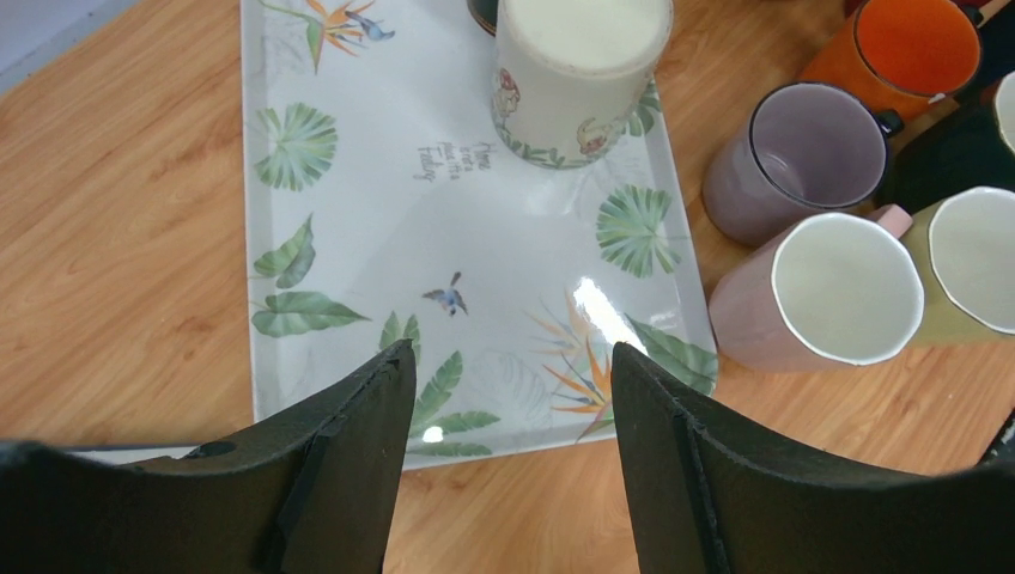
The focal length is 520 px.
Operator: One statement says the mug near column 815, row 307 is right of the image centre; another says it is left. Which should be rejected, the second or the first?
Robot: the second
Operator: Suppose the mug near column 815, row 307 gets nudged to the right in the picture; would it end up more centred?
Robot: no
